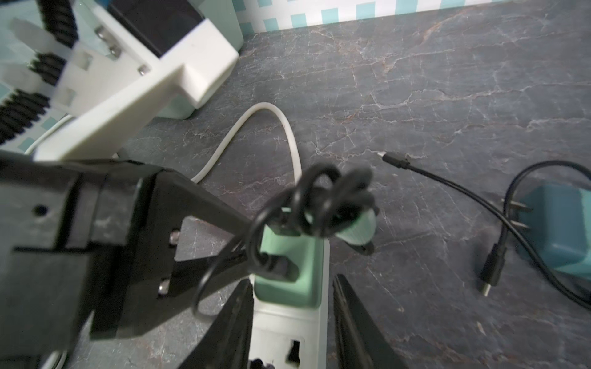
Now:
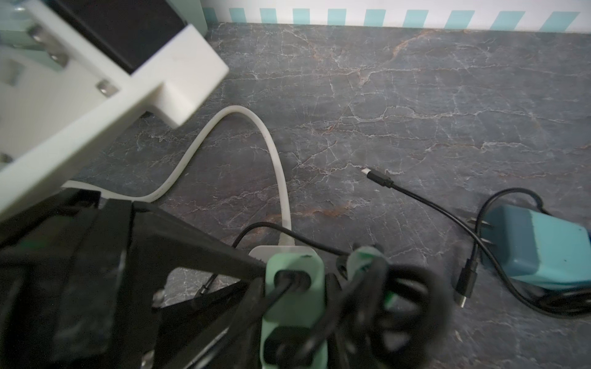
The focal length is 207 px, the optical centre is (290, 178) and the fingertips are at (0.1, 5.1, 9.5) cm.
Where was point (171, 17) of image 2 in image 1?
[191, 13]
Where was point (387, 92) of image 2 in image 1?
[413, 77]
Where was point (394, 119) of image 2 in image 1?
[420, 103]
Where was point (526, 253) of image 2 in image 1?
[569, 237]
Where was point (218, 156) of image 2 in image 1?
[245, 147]
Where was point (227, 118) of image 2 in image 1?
[255, 114]
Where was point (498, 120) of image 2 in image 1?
[553, 94]
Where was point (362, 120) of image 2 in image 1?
[384, 107]
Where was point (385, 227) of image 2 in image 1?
[401, 211]
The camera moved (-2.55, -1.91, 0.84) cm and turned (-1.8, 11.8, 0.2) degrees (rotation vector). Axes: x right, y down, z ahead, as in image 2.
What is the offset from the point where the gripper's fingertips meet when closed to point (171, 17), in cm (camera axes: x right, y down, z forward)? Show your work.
Match in image 1: (191, 13)
Lens distortion: small
Without the rotation = (191, 13) rotated by (1.8, -11.8, -0.2) degrees = (127, -21)
Parallax in x = 127 - 171 = -44 px
Pixels from centre = 127 - 290 = -163 px
Depth = (focal length * move right - pixels from centre * move ahead) / parallax = (207 * (-2.55) - (-163) * 0.84) / (-44) = (-527.85 - (-136.92)) / (-44) = -390.93 / (-44) = 8.9 cm
Right of the camera: about -5.1 cm
Down from the camera: about -6.5 cm
Offset = (right, down, depth) - fingertips = (-5.1, -6.5, 8.9) - (0.1, 5.1, 9.5) = (-5.2, -11.6, -0.6) cm
Between the fingers? no
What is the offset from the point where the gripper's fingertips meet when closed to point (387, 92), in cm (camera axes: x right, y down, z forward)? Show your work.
Match in image 1: (413, 77)
Lens distortion: small
Without the rotation = (413, 77) rotated by (1.8, -11.8, -0.2) degrees = (362, 78)
Parallax in x = 362 - 387 = -25 px
Pixels from centre = 362 - 290 = 72 px
Depth = (focal length * move right - pixels from centre * move ahead) / parallax = (207 * (-2.55) - 72 * 0.84) / (-25) = (-527.85 - 60.48) / (-25) = -588.33 / (-25) = 23.5 cm
Right of the camera: about 11.0 cm
Down from the camera: about -9.1 cm
Offset = (right, down, depth) - fingertips = (11.0, -9.1, 23.5) - (0.1, 5.1, 9.5) = (10.9, -14.2, 14.0) cm
Between the fingers? no
